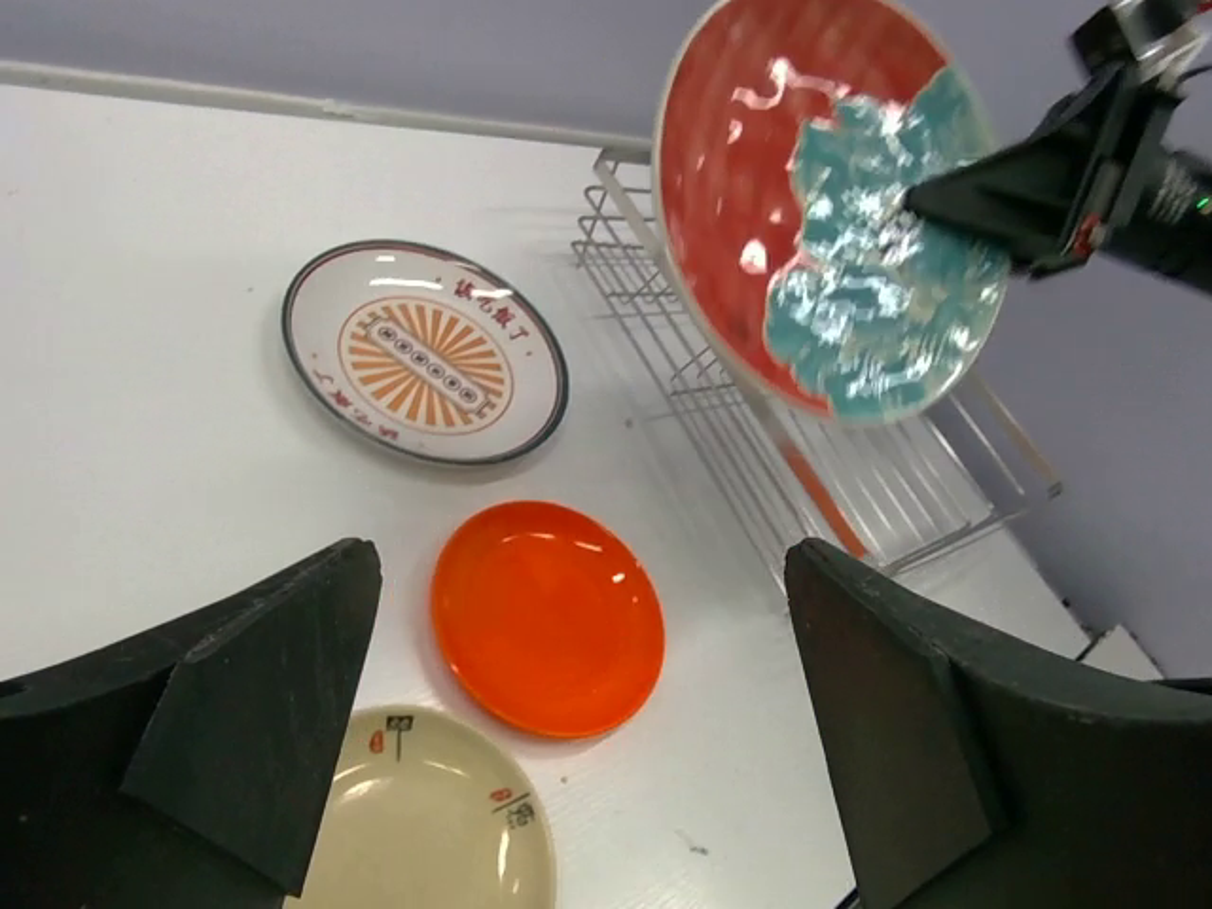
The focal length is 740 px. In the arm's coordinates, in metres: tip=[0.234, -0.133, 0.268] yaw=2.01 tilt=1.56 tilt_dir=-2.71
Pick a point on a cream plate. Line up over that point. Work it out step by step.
Cream plate: pixel (427, 834)
Where the gripper would land: (339, 823)
Offset right in the image ≈ 0.041 m
Offset up in the image ≈ 0.000 m
Image right, in the arm's axes = (cos(yaw), sin(yaw)) = (cos(2.01), sin(2.01)) = (-0.425, 0.905)
Image up, in the arm's axes = (-sin(yaw), cos(yaw)) = (-0.905, -0.425)
Move = offset right × image right + offset up × image up = 0.041 × (-0.425, 0.905) + 0.000 × (-0.905, -0.425) = (-0.017, 0.037) m
Target = tip + move = (0.234, -0.133) + (-0.017, 0.037) = (0.217, -0.096) m
Distance to move = √((-0.017)² + 0.037²) = 0.041 m
Lined up to begin with (within 0.02 m)? 0.041 ≥ 0.02, so no
